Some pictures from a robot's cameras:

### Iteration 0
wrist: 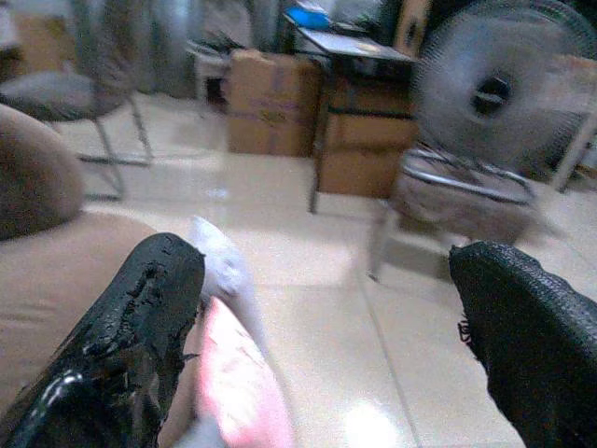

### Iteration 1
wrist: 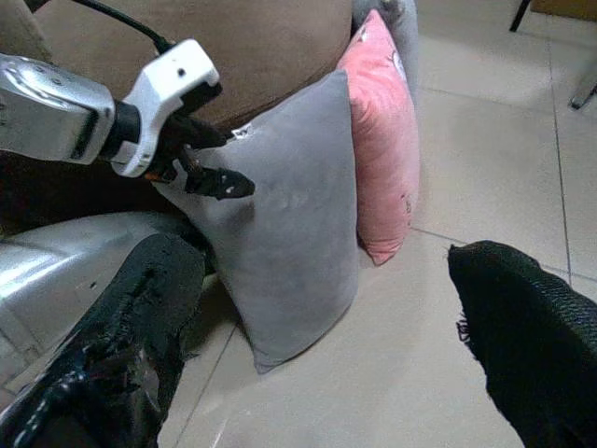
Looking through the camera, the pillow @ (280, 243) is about 18.9in away.
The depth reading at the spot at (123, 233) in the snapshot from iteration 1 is 14.3in.
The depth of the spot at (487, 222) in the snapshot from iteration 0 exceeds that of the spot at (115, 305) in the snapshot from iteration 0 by 39.9in.
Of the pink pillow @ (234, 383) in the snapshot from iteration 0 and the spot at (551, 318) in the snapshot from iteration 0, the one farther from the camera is the pink pillow @ (234, 383) in the snapshot from iteration 0.
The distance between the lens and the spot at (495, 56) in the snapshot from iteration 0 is 38.8in.
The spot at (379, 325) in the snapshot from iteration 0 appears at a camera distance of 45.8in.
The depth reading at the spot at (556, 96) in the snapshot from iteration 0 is 38.4in.
